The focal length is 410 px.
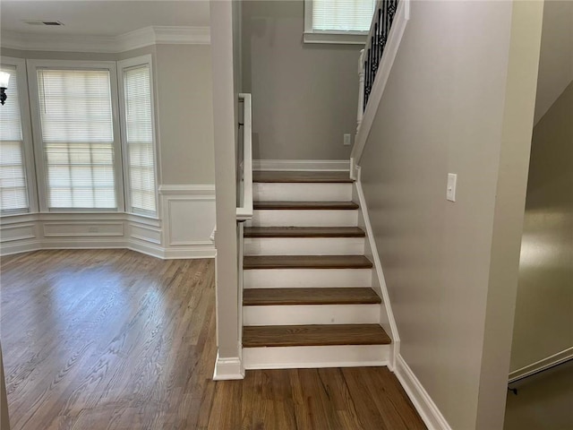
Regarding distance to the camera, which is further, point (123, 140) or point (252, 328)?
point (123, 140)

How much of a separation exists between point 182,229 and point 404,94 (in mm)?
3442

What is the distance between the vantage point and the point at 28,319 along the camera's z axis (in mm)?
3297

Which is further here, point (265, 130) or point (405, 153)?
point (265, 130)

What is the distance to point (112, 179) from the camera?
210 inches

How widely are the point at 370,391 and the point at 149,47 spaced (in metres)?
4.29

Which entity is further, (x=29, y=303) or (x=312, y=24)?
(x=312, y=24)

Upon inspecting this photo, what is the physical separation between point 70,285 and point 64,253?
53.9 inches

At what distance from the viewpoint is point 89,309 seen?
11.5 feet

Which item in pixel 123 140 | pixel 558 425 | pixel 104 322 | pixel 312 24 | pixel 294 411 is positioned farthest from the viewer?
pixel 123 140

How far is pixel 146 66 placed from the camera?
15.7 ft

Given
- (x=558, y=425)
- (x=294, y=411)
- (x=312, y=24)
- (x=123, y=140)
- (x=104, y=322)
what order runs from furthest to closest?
(x=123, y=140) → (x=312, y=24) → (x=104, y=322) → (x=558, y=425) → (x=294, y=411)

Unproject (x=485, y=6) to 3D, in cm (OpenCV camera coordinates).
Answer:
(74, -77, 152)

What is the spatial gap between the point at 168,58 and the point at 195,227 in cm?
198

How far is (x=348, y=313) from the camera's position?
276 centimetres

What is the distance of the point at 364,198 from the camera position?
10.8 feet

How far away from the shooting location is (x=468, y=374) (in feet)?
5.61

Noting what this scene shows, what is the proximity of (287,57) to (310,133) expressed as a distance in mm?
820

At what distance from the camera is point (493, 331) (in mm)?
1592

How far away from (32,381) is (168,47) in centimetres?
365

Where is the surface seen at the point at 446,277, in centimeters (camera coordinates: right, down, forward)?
(73, 28, 189)

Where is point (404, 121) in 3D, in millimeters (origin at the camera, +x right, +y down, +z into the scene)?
(678, -539, 2375)

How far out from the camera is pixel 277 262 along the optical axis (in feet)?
9.66
